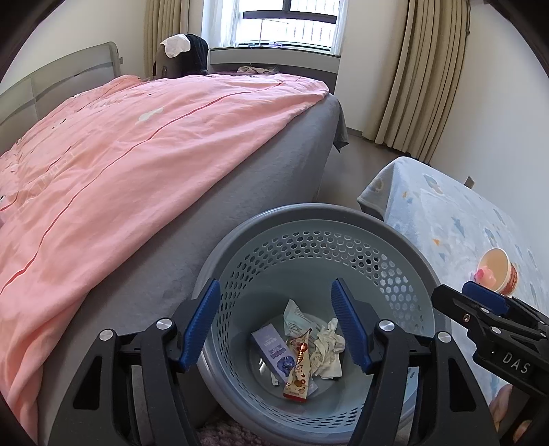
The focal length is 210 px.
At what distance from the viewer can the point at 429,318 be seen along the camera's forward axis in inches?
6.99

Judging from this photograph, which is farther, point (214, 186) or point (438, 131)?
point (438, 131)

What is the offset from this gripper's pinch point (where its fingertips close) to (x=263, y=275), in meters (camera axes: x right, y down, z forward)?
(-0.017, 0.022, 0.159)

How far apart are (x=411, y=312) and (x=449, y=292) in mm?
132

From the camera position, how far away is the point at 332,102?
79.0 cm

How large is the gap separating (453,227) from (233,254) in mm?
387

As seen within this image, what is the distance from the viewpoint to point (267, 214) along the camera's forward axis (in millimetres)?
236

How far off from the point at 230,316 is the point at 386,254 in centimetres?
21.4

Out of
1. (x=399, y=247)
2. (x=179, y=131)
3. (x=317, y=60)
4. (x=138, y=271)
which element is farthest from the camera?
(x=317, y=60)

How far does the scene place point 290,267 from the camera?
31.2 centimetres

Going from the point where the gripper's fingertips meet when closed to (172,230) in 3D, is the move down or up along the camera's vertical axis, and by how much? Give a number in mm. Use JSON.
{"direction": "up", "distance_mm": 39}

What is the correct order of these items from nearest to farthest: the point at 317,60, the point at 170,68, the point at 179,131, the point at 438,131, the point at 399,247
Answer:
the point at 399,247
the point at 179,131
the point at 170,68
the point at 438,131
the point at 317,60

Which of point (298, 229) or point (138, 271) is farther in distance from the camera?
point (298, 229)

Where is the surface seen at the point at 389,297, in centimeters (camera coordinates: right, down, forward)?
(16.1, 9.0, 25.7)

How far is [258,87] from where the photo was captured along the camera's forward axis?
0.509 metres

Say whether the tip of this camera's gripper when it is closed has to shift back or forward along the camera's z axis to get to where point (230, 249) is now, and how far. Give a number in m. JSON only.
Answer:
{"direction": "forward", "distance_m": 0.075}

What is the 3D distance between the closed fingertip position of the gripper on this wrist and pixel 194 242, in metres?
0.110

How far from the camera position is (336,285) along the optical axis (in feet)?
0.358

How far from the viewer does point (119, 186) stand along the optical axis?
0.559 ft

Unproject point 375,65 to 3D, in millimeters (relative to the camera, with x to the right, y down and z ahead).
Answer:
(853, -1444, 1220)

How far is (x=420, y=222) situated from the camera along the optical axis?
0.943 feet

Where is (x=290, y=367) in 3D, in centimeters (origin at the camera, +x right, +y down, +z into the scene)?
(2.5, 22.3, 30.2)

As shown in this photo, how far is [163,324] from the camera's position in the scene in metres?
0.070

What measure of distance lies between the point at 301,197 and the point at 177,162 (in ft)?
0.927

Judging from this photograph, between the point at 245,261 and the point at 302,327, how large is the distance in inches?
7.31

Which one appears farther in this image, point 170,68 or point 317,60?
point 317,60

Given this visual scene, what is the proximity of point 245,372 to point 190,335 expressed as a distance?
296mm
